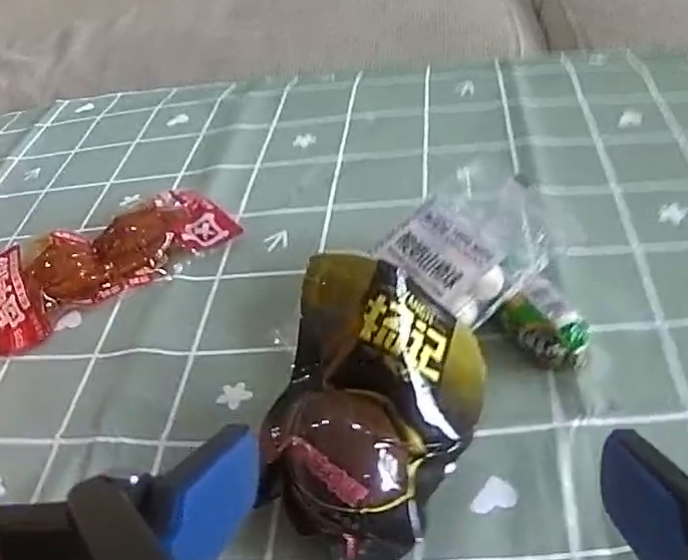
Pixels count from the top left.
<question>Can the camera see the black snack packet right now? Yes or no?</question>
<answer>yes</answer>
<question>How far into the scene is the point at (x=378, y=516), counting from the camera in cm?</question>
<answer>I'd say 21.4 cm.</answer>
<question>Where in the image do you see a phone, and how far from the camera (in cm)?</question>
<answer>I can't answer that: there isn't a phone in the photo.</answer>
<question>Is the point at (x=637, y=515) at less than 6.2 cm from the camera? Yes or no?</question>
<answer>no</answer>
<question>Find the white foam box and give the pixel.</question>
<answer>This photo doesn't show any white foam box.</answer>
